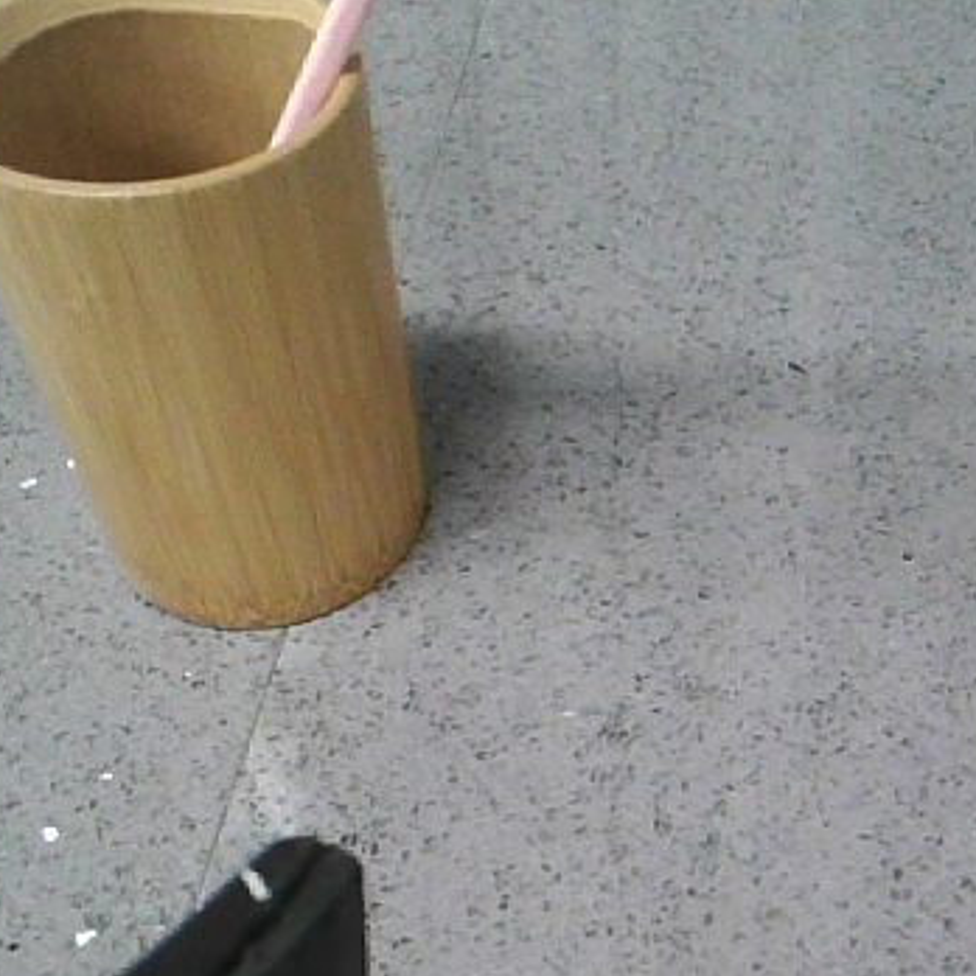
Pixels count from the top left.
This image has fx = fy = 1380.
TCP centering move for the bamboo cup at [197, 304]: 9 cm left / 2 cm up
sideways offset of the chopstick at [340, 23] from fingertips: 7 cm left
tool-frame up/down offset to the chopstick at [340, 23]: 7 cm up
